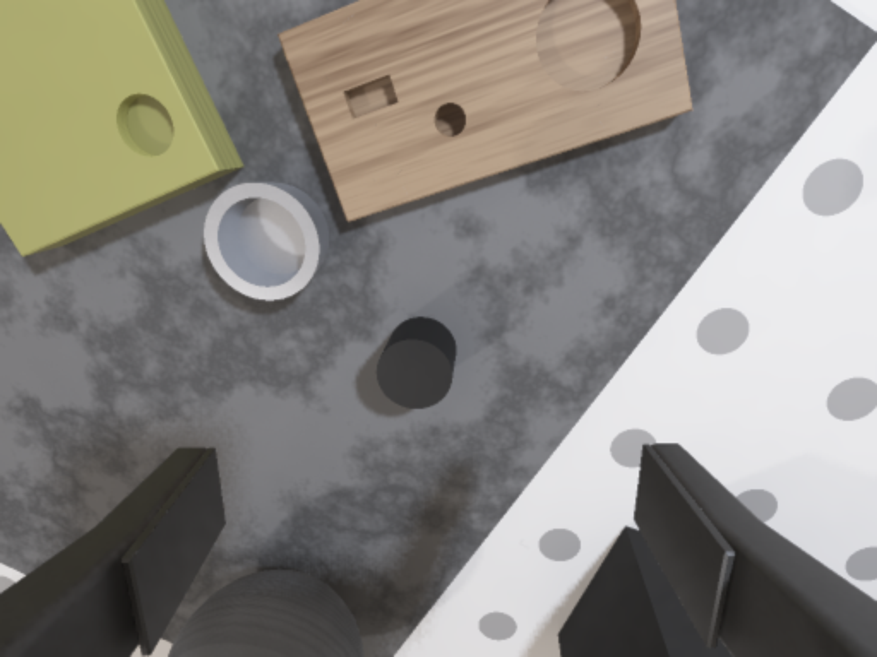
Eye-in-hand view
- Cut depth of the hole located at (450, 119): 0.3 inches
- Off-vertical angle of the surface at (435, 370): 90 deg
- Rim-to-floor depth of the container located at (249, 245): 0.4 inches
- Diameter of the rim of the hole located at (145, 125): 0.6 inches
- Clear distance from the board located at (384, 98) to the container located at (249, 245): 0.3 inches
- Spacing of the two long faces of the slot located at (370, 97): 0.3 inches
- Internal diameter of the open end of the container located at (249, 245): 1.0 inches
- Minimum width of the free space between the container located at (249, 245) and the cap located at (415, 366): 1.1 inches
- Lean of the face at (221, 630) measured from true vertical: 14 deg
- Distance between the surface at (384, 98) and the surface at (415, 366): 2.9 inches
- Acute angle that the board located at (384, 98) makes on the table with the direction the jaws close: 18 deg
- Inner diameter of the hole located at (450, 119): 0.3 inches
